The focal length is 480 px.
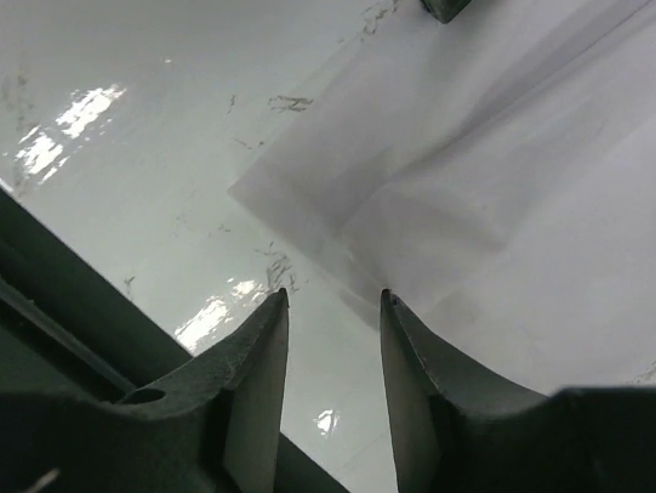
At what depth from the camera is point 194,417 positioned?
0.058m

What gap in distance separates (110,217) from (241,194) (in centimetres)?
4.8

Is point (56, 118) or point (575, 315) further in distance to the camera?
point (575, 315)

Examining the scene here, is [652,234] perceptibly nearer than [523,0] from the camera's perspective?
No

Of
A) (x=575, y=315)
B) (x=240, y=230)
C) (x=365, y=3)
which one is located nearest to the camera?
(x=365, y=3)

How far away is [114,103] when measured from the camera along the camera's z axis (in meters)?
0.162

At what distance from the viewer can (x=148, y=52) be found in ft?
0.519

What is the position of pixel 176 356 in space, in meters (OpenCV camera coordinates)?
(-0.061, 0.044, 0.193)

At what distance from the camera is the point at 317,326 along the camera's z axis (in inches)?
7.70

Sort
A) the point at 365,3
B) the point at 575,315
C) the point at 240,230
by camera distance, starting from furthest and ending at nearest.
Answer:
the point at 575,315 > the point at 240,230 > the point at 365,3

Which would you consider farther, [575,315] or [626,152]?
[575,315]

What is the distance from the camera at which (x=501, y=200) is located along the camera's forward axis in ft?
0.610

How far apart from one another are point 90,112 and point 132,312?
0.076 metres

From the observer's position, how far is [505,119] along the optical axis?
0.176m

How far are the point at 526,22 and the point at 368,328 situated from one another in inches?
5.16

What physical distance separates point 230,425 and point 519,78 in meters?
0.159

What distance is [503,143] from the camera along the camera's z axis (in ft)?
0.587

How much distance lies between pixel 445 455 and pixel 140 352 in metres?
0.159

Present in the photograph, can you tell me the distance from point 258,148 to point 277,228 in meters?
0.031

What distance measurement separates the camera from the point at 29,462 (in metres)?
0.032

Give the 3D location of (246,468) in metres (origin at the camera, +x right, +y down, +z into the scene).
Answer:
(-0.014, 0.038, 0.083)

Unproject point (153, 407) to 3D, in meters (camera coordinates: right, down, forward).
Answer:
(-0.024, 0.022, 0.066)

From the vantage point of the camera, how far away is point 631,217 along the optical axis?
19.4 centimetres
